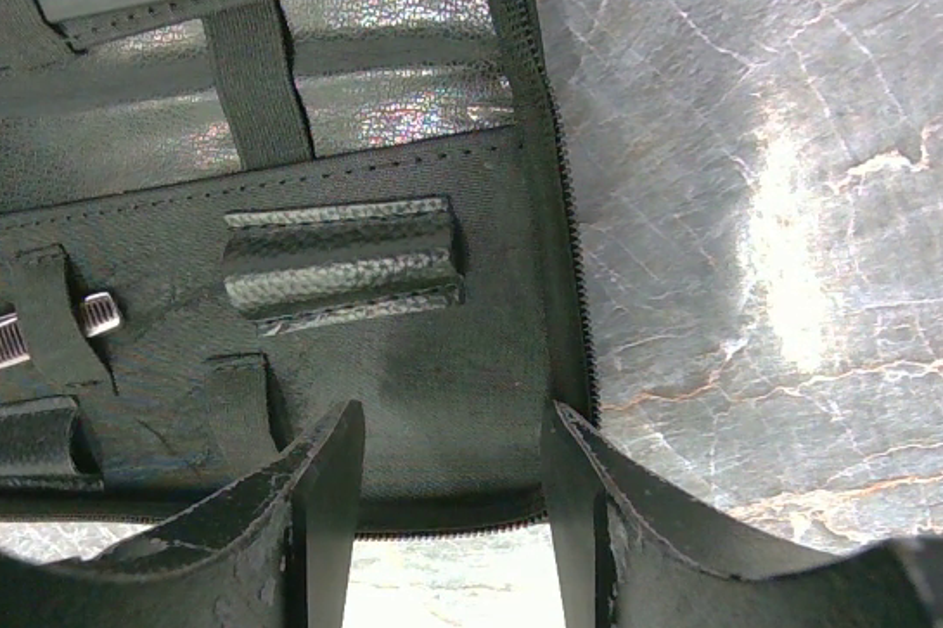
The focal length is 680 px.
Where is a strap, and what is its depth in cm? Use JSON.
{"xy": [248, 37], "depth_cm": 13.6}
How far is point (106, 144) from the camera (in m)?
0.16
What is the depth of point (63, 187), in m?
0.16
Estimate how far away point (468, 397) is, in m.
0.15
